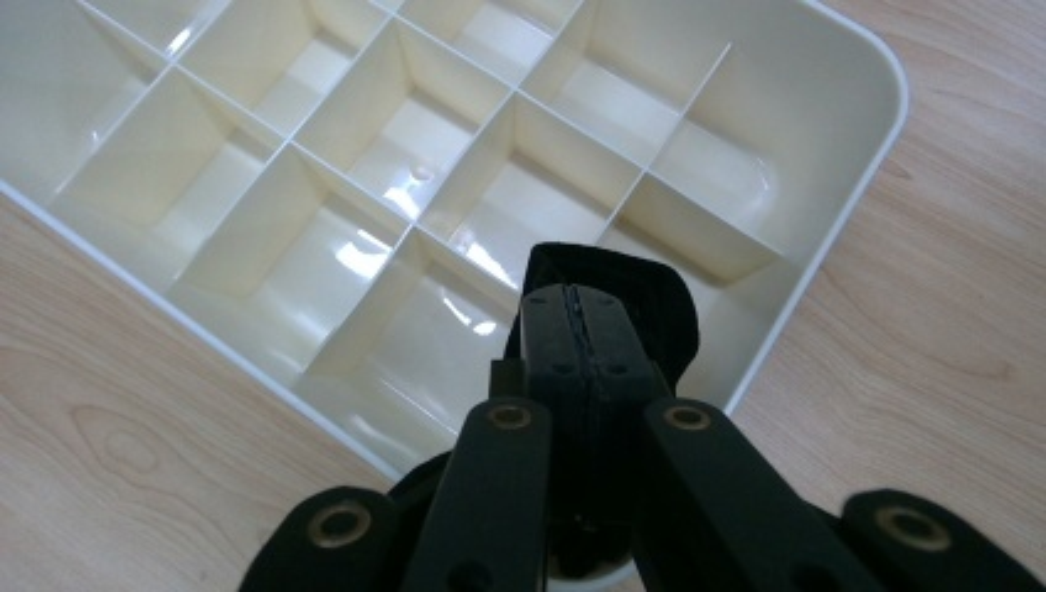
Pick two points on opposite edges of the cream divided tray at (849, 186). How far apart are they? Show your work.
Real span ≈ 22.7 cm
Edges: (67, 239), (835, 239)
Apparent span = 835 − 67 = 768 px
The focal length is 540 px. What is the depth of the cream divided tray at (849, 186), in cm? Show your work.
Distance from the camera = focal length × real span ÷ apparent span = 540 × 22.7 ÷ 768 = 16.0 cm
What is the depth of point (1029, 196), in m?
0.241
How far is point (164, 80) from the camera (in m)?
0.200
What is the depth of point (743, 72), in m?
0.209
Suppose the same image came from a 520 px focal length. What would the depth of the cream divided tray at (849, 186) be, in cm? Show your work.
Distance from the camera = focal length × real span ÷ apparent span = 520 × 22.7 ÷ 768 = 15.4 cm
